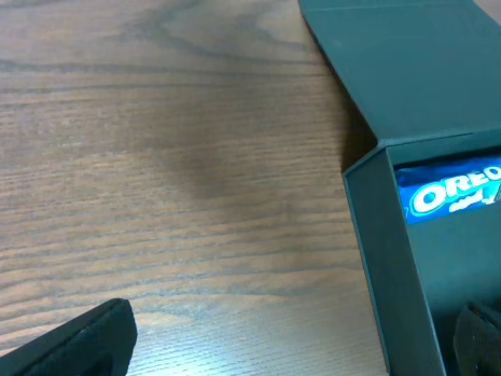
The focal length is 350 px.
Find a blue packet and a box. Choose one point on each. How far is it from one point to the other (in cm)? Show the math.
Blue packet: at (446, 188), depth ≈ 28.8 cm
Box: at (451, 89), depth ≈ 29.2 cm
Gap across the image ≈ 8.2 cm
Depth gap = 29.2 − 28.8 = 0.4 cm
Distance = √(gap across the image² + depth gap²) = √(8.2² + 0.4²) = 8.2 cm
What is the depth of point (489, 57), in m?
0.33
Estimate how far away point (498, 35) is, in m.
0.35
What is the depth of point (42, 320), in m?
0.26
